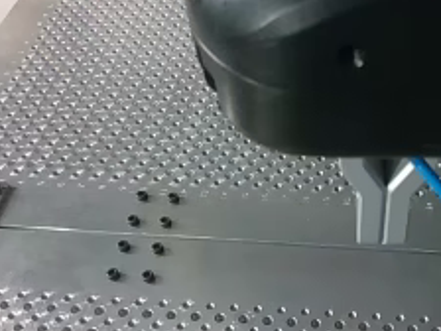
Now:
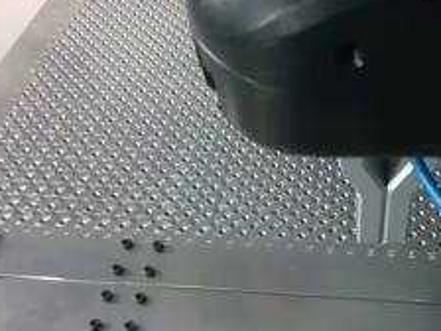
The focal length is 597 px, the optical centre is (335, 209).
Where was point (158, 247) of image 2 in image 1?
[174, 199]
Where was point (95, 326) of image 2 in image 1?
[112, 275]
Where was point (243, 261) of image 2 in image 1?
[259, 212]
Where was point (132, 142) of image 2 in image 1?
[144, 95]
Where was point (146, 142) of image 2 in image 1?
[158, 95]
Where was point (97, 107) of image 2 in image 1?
[107, 60]
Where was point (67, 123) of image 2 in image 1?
[77, 75]
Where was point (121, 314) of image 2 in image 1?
[138, 263]
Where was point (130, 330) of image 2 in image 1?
[148, 279]
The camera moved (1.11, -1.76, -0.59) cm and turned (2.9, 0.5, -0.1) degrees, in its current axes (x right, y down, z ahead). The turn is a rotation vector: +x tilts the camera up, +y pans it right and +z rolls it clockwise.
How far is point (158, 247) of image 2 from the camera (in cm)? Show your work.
Same point in image 1: (174, 199)
Lens distortion: small
With the camera's turn undone = (174, 199) rotated by (-2.9, -0.5, 0.1) degrees = (168, 229)
Parallax in y = 229 - 247 = -18 px
Pixels from centre = 229 - 209 = 20 px
Depth = (focal length × move down - pixels from centre × move ahead) / parallax = (597 × (-1.76) - 20 × (-0.59)) / (-18) = (-1050.72 - (-11.8)) / (-18) = -1038.92 / (-18) = 57.7 cm
